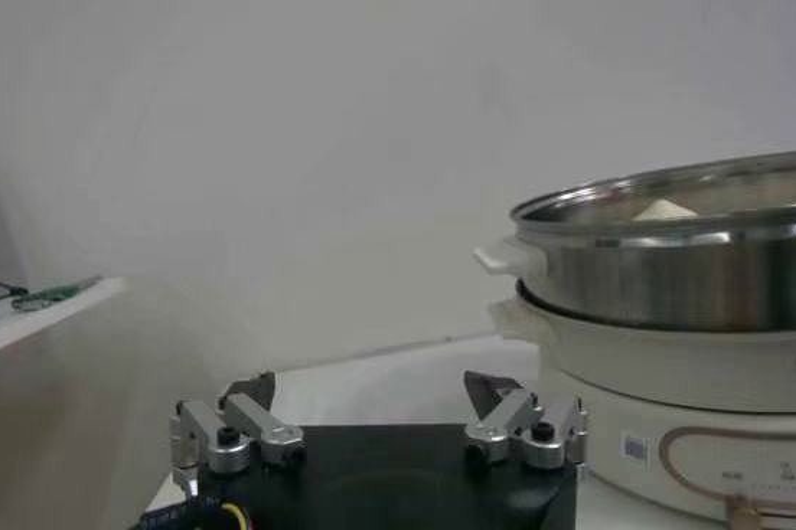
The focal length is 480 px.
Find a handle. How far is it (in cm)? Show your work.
Pixel: (512, 258)
Edges: (475, 257), (545, 257)
Apparent size = 545 - 475 = 70 px
Real size ≈ 6.0 cm
Distance from the camera = focal length * real size / apparent size = 480 * 6.0 / 70 = 41.1 cm
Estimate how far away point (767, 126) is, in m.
0.65
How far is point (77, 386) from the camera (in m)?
0.79
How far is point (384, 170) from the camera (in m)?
0.70
